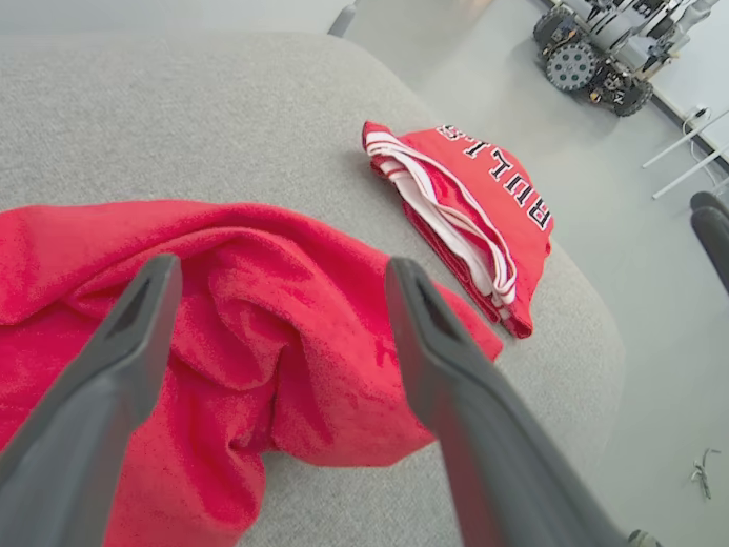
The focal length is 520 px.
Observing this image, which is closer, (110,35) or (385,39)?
(110,35)

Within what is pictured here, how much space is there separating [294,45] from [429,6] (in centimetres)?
241.1

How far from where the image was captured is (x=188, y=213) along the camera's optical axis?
183mm

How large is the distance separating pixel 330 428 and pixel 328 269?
0.057 meters

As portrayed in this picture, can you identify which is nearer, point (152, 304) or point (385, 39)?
point (152, 304)

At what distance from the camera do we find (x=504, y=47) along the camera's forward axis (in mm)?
2887

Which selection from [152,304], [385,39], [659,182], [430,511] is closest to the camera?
[152,304]

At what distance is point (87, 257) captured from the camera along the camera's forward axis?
17.6 cm

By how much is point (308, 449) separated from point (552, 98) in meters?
2.924

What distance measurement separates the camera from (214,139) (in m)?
0.346

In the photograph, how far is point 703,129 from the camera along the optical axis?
3.414 meters

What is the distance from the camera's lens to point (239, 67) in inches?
17.19

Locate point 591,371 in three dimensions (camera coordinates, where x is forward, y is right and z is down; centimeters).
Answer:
(50.3, 19.8, 8.6)

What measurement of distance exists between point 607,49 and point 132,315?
10.256 feet

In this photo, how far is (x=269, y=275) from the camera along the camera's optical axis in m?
0.173

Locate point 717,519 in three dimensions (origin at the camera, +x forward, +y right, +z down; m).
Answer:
(1.427, 0.855, 0.600)

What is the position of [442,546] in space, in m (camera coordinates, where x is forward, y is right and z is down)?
(0.288, 0.040, 0.144)

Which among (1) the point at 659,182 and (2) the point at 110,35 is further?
(1) the point at 659,182

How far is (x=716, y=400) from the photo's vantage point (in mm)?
1799

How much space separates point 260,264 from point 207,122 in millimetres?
225

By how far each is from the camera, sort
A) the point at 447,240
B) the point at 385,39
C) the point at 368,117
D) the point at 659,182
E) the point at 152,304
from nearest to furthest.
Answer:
the point at 152,304
the point at 447,240
the point at 368,117
the point at 385,39
the point at 659,182

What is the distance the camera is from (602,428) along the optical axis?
0.470 m

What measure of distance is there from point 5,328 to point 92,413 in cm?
14.7
